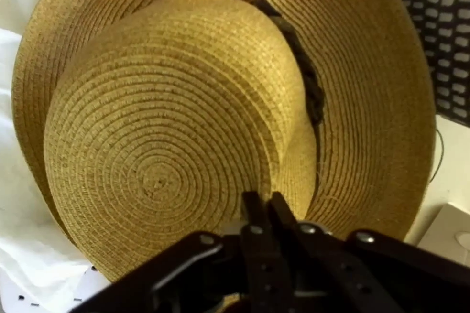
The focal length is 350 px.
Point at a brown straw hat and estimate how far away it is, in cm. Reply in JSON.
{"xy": [163, 125], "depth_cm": 17.6}
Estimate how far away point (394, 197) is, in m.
0.235
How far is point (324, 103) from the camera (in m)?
0.228
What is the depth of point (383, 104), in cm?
21.8
